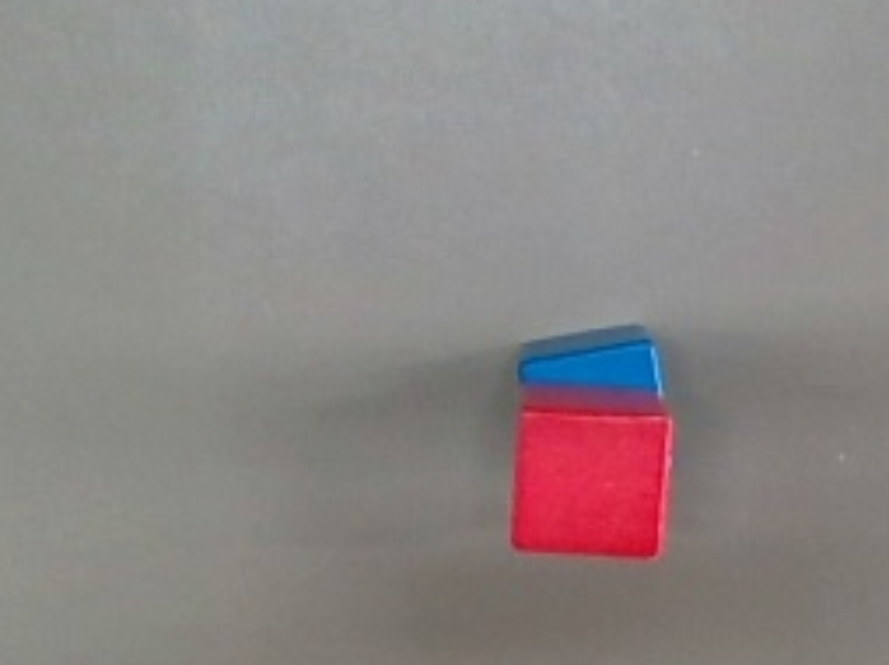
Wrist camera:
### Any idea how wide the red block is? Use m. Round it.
0.05

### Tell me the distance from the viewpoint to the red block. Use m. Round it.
0.44

